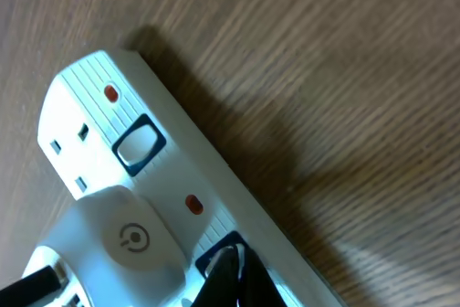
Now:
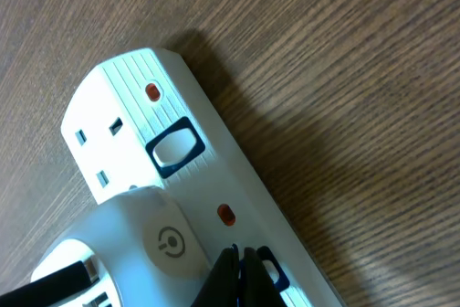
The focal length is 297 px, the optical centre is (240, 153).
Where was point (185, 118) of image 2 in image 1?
[144, 115]
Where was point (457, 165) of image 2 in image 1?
[410, 127]
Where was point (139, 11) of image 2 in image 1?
[95, 15]
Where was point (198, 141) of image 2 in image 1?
[159, 136]
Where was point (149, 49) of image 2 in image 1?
[102, 52]
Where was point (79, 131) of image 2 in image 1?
[54, 141]
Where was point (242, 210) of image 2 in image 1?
[208, 198]
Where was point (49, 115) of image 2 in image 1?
[35, 129]
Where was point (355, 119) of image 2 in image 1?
[307, 93]
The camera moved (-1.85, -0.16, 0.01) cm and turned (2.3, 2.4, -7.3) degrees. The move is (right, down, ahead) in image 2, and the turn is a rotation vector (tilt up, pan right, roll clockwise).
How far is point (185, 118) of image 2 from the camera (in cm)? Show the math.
Match in image 1: (144, 115)
Lens distortion: small
Without the rotation = (144, 115) rotated by (-2.3, -2.4, 7.3) degrees = (136, 114)
Parallax in x = 136 − 185 = -49 px
Pixels from centre = 136 − 240 = -104 px
Depth = (focal length × move right − pixels from centre × move ahead) / parallax = (297 × (-1.85) − (-104) × 0.01) / (-49) = (-549.45 − (-1.04)) / (-49) = -548.41 / (-49) = 11.2 cm
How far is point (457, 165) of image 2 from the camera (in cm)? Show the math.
Match in image 1: (410, 127)
Lens distortion: small
Without the rotation = (410, 127) rotated by (-2.3, -2.4, 7.3) degrees = (395, 160)
Parallax in x = 395 − 457 = -62 px
Pixels from centre = 395 − 240 = 155 px
Depth = (focal length × move right − pixels from centre × move ahead) / parallax = (297 × (-1.85) − 155 × 0.01) / (-62) = (-549.45 − 1.55) / (-62) = -551 / (-62) = 8.9 cm
